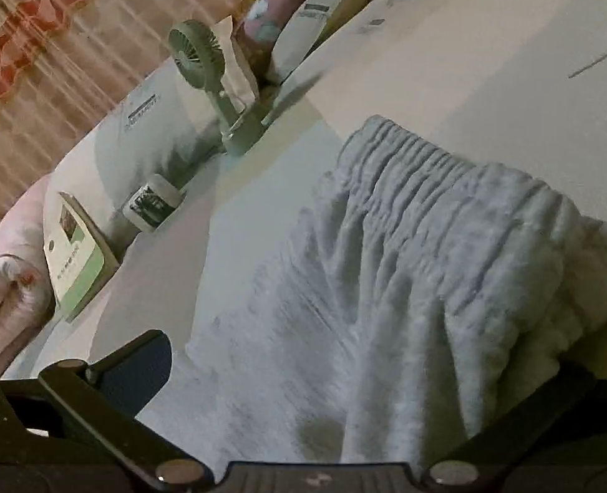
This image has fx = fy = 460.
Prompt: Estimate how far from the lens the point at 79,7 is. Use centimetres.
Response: 205.7 centimetres.

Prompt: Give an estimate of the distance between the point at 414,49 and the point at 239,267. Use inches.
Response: 10.4 inches.

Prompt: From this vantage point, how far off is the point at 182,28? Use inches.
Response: 22.1 inches.

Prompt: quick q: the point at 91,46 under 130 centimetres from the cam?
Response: No.

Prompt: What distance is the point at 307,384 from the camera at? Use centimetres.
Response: 15.4 centimetres.

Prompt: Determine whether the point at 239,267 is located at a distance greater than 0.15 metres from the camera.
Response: Yes.

